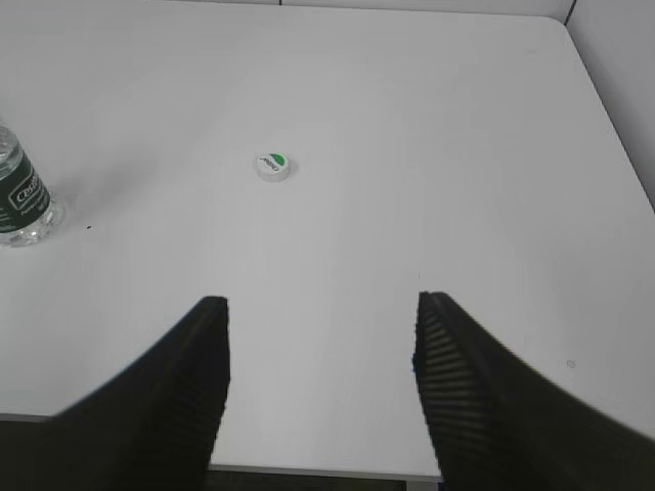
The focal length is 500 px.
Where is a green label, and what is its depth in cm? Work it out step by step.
Pixel: (24, 193)
Endpoints: (25, 153), (25, 226)
Span in the image = 226 − 153 = 73 px
Real span ≈ 6.0 cm
Distance from the camera = focal length × real span ÷ span in the image = 500 × 6.0 ÷ 73 = 41.1 cm
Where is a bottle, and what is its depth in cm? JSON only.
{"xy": [31, 214], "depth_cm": 40.5}
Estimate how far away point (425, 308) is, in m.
0.110
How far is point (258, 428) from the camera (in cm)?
33.8
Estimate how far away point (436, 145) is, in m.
0.515
